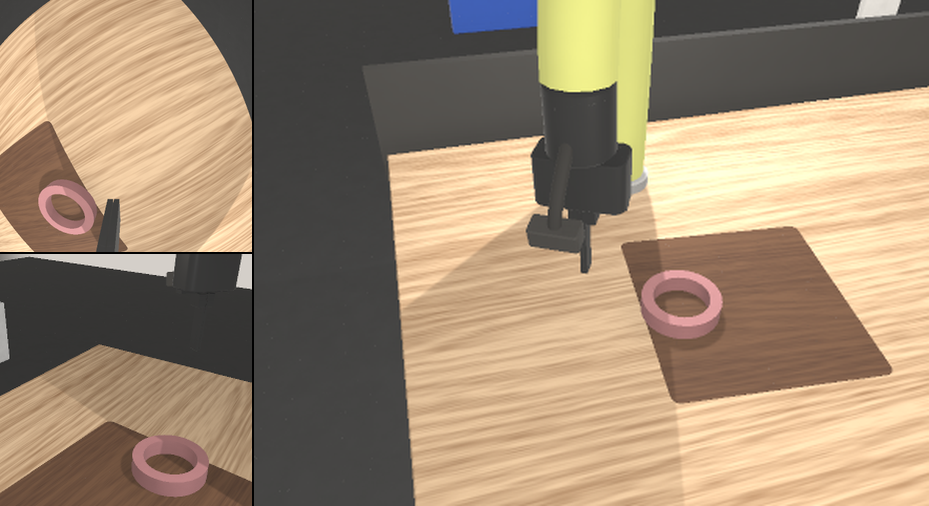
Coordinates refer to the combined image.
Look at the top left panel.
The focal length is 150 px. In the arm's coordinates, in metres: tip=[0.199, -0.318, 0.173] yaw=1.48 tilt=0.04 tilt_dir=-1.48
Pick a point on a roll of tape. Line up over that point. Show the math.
Roll of tape: pixel (75, 194)
Spot straight below the gripper: (125, 154)
Offset right in the picture ≈ -0.078 m
Offset up in the picture ≈ -0.058 m
Picture right, in the arm's axes = (cos(yaw), sin(yaw)) = (cos(1.48), sin(1.48)) = (0.091, 0.996)
Picture up, in the arm's axes = (-sin(yaw), cos(yaw)) = (-0.996, 0.091)
Move = offset right · picture right + offset up · picture up = -0.078 · (0.091, 0.996) + (-0.058) · (-0.996, 0.091) = (0.051, -0.083) m
New position = tip + move = (0.199, -0.318) + (0.051, -0.083) = (0.250, -0.401) m
Distance to move = √(0.051² + (-0.083)²) = 0.097 m
Lined up to begin with (within 0.02 m)? 0.097 ≥ 0.02, so no
